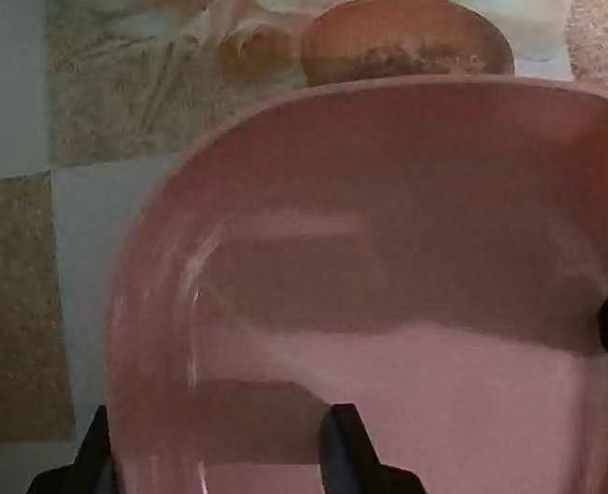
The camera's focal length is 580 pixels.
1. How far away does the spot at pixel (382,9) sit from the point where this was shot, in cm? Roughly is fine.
The depth of the spot at pixel (382,9) is 13 cm.
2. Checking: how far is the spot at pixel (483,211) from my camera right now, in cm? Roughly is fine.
From the lens, the spot at pixel (483,211) is about 12 cm away.
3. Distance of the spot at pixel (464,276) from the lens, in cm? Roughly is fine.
The spot at pixel (464,276) has a depth from the camera of 12 cm.
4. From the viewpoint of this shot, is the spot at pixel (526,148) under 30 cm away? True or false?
True
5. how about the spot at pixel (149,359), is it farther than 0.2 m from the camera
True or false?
False
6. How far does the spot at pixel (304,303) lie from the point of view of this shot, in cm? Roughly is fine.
From the viewpoint of this photo, the spot at pixel (304,303) is 12 cm away.
